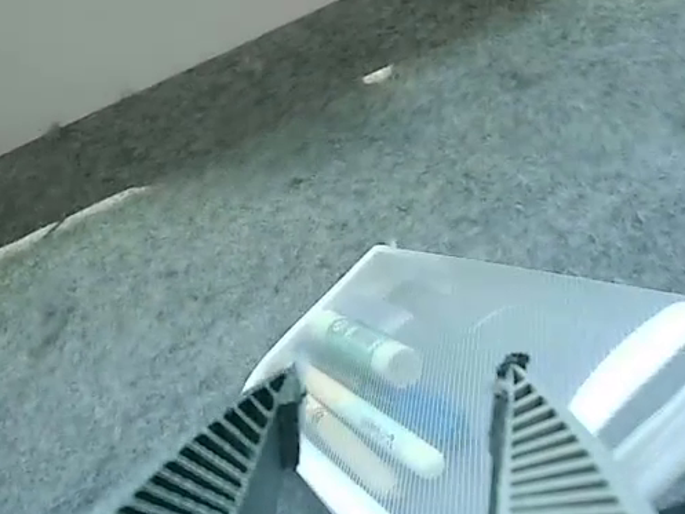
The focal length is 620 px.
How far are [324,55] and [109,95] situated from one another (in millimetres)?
166

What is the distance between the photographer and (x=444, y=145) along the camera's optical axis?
415 mm

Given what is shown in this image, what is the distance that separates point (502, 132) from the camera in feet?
1.355

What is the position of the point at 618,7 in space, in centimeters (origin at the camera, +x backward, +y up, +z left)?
(-45.8, 17.7, -19.6)

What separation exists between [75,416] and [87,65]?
256mm

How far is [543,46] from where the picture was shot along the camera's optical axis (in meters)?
0.450

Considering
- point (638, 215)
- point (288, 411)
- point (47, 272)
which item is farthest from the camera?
point (47, 272)

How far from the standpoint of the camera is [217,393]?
338 millimetres

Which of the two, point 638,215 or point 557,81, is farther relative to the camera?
point 557,81

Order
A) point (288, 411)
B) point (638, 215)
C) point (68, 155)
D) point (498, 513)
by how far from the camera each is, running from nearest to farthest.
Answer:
point (498, 513), point (288, 411), point (638, 215), point (68, 155)

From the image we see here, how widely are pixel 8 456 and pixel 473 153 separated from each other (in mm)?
327

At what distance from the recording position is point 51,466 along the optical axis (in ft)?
1.073

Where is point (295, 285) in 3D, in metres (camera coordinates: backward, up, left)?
(-0.370, -0.017, 0.028)

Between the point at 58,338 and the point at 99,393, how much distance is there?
0.051m

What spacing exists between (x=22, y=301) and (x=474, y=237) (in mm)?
284

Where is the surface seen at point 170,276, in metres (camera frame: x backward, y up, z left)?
(-0.387, -0.012, 0.107)

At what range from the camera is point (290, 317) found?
35.8 cm

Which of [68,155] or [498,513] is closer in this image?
[498,513]

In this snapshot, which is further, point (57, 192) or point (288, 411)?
point (57, 192)

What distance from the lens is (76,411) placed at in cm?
34.3

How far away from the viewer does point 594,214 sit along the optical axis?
368 millimetres

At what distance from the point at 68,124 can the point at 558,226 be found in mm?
362

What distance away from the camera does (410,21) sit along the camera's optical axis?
48.8 centimetres
